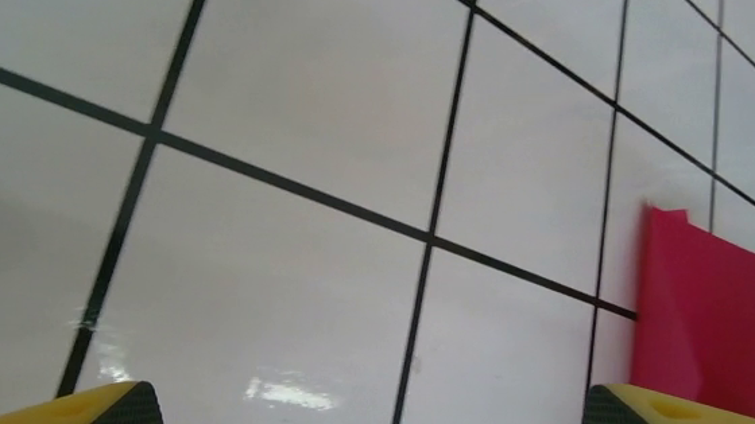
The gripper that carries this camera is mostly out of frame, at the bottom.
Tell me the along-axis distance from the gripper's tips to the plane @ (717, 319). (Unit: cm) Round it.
16 cm ahead.

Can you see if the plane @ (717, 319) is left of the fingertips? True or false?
false

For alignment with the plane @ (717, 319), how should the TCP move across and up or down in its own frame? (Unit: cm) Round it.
The gripper should go 18 cm to the right and 10 cm down.

